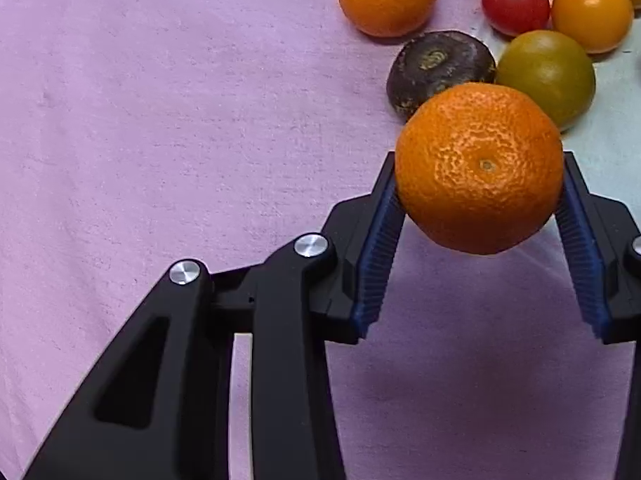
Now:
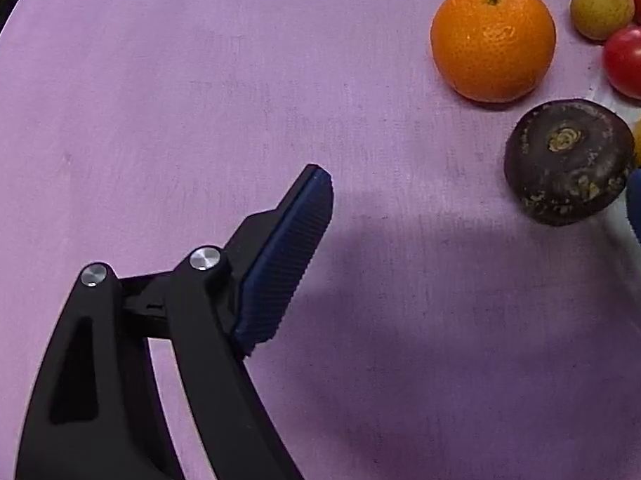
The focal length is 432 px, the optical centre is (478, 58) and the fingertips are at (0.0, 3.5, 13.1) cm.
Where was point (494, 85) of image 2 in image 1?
[382, 19]
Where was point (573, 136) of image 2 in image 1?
[441, 57]
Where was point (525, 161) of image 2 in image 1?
[399, 76]
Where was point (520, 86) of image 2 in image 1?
[406, 21]
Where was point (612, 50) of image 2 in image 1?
out of view
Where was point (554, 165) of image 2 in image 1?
[420, 78]
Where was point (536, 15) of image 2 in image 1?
out of view
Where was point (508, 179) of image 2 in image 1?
[388, 93]
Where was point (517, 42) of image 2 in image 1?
out of view
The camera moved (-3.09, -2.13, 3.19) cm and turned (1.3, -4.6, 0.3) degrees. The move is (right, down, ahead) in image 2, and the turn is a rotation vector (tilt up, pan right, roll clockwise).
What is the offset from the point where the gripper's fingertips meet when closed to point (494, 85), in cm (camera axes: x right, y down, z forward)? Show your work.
Match in image 1: (382, 19)
Lens distortion: small
With the camera's turn undone = (382, 19) rotated by (-1.3, 4.6, -0.3) degrees = (418, 30)
Disparity in x = 418 - 494 = -76 px
Pixels from centre = 418 - 478 = -60 px
Depth = (focal length · move right - pixels from centre · move ahead) / disparity = (432 · (-3.09) - (-60) · 3.19) / (-76) = (-1334.88 - (-191.4)) / (-76) = -1143.48 / (-76) = 15.0 cm
Right of the camera = (x - centre x) · depth / focal length = (494 - 478) · 15.0 / 432 = 0.6 cm
Down from the camera = (y - centre y) · depth / focal length = (85 - 58) · 15.0 / 432 = 0.9 cm
From the fingertips = (right, down, depth) - fingertips = (0.6, 0.9, 15.0) - (0.0, 3.5, 13.1) = (0.6, -2.6, 1.9) cm
Is that point where the fingertips would close? no
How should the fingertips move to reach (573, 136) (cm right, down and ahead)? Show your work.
Match in image 1: (441, 57)
Lens distortion: small
With the camera's turn undone = (441, 57) rotated by (-1.3, 4.6, -0.3) degrees = (476, 67)
Disparity in x = 476 - 573 = -97 px
Pixels from centre = 476 - 478 = -2 px
Depth = (focal length · move right - pixels from centre · move ahead) / disparity = (432 · (-3.09) - (-2) · 3.19) / (-97) = (-1334.88 - (-6.38)) / (-97) = -1328.5 / (-97) = 13.7 cm
Right of the camera = (x - centre x) · depth / focal length = (573 - 478) · 13.7 / 432 = 3.0 cm
Down from the camera = (y - centre y) · depth / focal length = (136 - 58) · 13.7 / 432 = 2.5 cm
From the fingertips = (right, down, depth) - fingertips = (3.0, 2.5, 13.7) - (0.0, 3.5, 13.1) = (3.0, -1.0, 0.6) cm
Is that point where the fingertips would close? maybe
